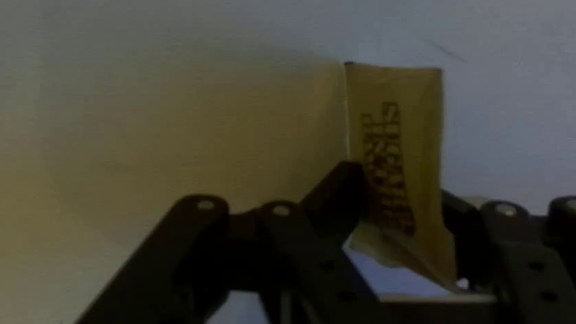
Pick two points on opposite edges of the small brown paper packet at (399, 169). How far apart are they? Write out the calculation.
Physical span ~ 5.6 cm
Endpoints: (392, 67), (406, 267)
Apparent span = sqrt((406 - 392)**2 + (267 - 67)**2) = 200 px
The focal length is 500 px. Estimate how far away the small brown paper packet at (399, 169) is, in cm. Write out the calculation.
Distance = focal length * physical span / apparent span = 500 * 5.6 / 200 = 14.0 cm
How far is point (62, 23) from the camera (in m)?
0.158
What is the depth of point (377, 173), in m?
0.143
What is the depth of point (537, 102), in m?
0.161
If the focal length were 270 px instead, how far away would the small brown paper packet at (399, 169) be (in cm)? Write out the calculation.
Distance = focal length * physical span / apparent span = 270 * 5.6 / 200 = 7.6 cm
